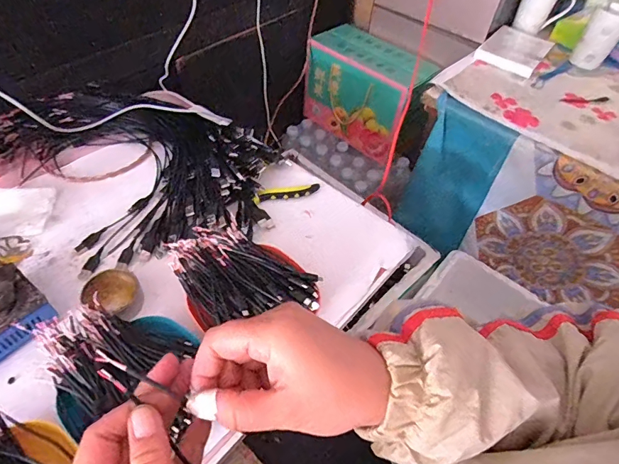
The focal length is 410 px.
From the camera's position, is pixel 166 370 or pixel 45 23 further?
pixel 45 23

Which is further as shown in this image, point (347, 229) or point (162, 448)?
point (347, 229)

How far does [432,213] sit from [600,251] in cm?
33.5

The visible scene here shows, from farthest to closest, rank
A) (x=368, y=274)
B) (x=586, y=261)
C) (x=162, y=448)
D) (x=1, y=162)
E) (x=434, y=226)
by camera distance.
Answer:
1. (x=434, y=226)
2. (x=586, y=261)
3. (x=1, y=162)
4. (x=368, y=274)
5. (x=162, y=448)

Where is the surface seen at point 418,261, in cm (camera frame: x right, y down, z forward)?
(25.6, 6.9, 96.4)

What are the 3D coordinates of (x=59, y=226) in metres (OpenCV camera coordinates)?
(-0.344, -0.007, 0.566)

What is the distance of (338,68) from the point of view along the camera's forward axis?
40.88 inches

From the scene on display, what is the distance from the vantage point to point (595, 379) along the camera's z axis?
0.281m

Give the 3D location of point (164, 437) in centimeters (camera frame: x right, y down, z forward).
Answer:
(-8.1, 11.5, 22.9)

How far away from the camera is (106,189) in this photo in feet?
2.047

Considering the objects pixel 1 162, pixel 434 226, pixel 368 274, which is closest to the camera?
pixel 368 274

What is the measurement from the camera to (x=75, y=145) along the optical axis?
2.179 ft

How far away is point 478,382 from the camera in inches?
9.70

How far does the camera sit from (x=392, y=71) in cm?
99.0

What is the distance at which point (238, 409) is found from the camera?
0.230 m

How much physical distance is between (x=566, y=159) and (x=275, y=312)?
0.679 meters

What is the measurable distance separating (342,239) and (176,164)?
0.908ft

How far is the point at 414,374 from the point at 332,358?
5.1cm

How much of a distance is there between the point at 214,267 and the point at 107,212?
22.6 centimetres

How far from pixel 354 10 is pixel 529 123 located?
626 mm

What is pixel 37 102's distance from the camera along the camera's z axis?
646 mm

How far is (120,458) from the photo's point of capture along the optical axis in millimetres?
224

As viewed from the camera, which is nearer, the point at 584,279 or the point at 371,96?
the point at 584,279
